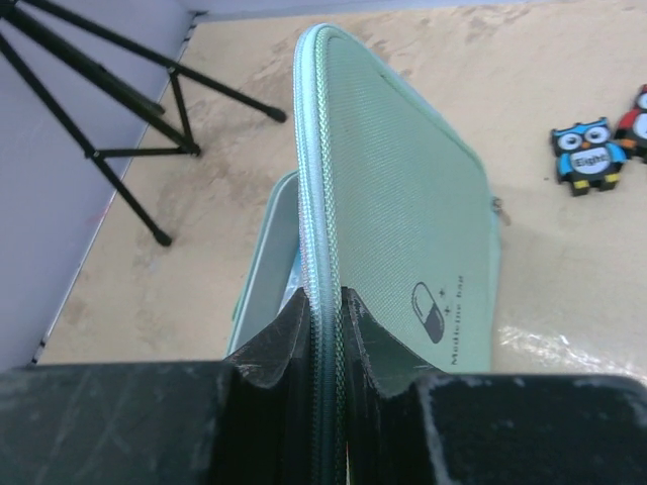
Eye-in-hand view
Input: Please compute the straight-line distance between pixel (x=233, y=306) and pixel (x=199, y=97). Answer in m.
Output: 0.372 m
Input: Please compute the straight-line distance between pixel (x=287, y=184) and pixel (x=392, y=16). Answer in m.
Output: 0.316 m
Input: Please compute the straight-line distance between pixel (x=82, y=105) and pixel (x=367, y=44). Answer in m.
Output: 0.471 m
Input: For this image, determine the depth of pixel (x=199, y=97). Answer in m.
Output: 0.656 m
Input: is pixel (x=287, y=184) further away than 0.27 m from cam
Output: yes
Input: Now determine: pixel (x=82, y=105) or pixel (x=367, y=44), which is farther from the camera?
Output: pixel (x=82, y=105)
